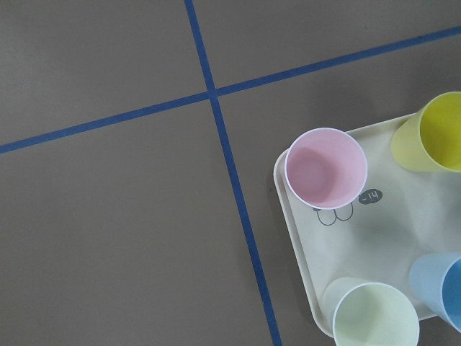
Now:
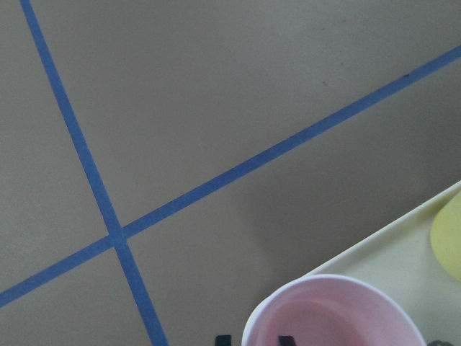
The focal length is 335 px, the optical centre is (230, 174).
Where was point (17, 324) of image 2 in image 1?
[148, 129]
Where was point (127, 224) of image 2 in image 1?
[219, 88]
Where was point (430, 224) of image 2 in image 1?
[394, 131]
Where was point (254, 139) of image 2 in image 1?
[309, 54]
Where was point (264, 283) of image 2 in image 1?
[293, 140]
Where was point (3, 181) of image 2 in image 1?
[141, 39]
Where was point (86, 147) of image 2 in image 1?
[199, 30]
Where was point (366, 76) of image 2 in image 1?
[394, 30]
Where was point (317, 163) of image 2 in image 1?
[343, 80]
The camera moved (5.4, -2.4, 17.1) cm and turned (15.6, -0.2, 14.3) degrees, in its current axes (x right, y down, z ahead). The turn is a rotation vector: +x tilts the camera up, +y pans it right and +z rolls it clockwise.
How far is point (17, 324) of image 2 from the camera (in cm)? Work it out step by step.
In image 1: (148, 129)
Lens distortion: small
Corrected for the turn = (148, 129) rotated by (-15.6, 0.2, -14.3) degrees = (151, 242)
Disparity in x = 151 - 17 = 134 px
Pixels from centre = 151 - 230 = -79 px
Depth = (focal length * move right - pixels from centre * move ahead) / disparity = (335 * 5.4 - (-79) * 17.1) / 134 = (1809 - (-1350.9)) / 134 = 3159.9 / 134 = 23.6 cm
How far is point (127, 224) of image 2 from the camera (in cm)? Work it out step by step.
In image 1: (219, 88)
Lens distortion: small
Corrected for the turn = (219, 88) rotated by (-15.6, 0.2, -14.3) degrees = (211, 185)
Disparity in x = 211 - 127 = 84 px
Pixels from centre = 211 - 230 = -19 px
Depth = (focal length * move right - pixels from centre * move ahead) / disparity = (335 * 5.4 - (-19) * 17.1) / 84 = (1809 - (-324.9)) / 84 = 2133.9 / 84 = 25.4 cm
